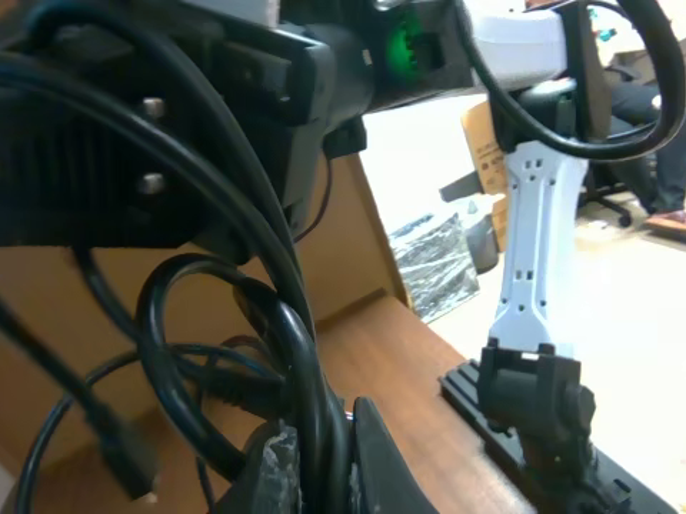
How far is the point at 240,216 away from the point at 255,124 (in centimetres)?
5.6

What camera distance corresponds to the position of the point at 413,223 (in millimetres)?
2387

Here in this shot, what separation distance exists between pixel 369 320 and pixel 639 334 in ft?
4.546

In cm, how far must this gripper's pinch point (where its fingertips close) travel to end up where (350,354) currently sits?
72.7

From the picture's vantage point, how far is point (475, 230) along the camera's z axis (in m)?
2.479

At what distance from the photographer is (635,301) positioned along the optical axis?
1914 mm

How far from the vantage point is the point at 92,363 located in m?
0.854

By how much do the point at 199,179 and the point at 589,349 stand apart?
199.3 centimetres

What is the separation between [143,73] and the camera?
111 mm

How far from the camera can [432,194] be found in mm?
2562

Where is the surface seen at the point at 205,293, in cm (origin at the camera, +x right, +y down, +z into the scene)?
(-26.0, 6.9, 87.2)

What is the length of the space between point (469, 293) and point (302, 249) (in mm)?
1780

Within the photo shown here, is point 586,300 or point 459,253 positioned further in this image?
point 459,253

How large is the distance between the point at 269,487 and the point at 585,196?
3.186 metres

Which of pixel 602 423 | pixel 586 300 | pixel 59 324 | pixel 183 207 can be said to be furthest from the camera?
pixel 586 300

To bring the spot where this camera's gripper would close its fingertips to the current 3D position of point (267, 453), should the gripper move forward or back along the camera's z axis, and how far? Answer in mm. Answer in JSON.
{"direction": "back", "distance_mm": 27}

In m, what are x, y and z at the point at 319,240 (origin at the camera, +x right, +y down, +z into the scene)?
(-0.046, -0.032, 0.906)

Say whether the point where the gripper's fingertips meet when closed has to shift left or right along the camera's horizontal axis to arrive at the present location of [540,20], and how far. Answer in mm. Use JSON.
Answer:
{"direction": "right", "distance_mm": 163}

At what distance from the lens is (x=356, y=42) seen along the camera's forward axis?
0.228m

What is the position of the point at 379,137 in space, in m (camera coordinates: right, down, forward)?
(0.186, -0.610, 2.377)

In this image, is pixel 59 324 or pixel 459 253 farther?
pixel 459 253

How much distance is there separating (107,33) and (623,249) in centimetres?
258.5

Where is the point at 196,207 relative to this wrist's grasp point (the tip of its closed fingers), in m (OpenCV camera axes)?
(-0.043, -0.049, 0.047)

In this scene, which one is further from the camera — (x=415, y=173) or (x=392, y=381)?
(x=415, y=173)

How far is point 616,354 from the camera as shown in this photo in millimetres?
1705

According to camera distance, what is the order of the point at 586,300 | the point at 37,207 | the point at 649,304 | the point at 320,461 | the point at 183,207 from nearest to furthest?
the point at 320,461 → the point at 37,207 → the point at 183,207 → the point at 649,304 → the point at 586,300

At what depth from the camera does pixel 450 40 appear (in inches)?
9.61
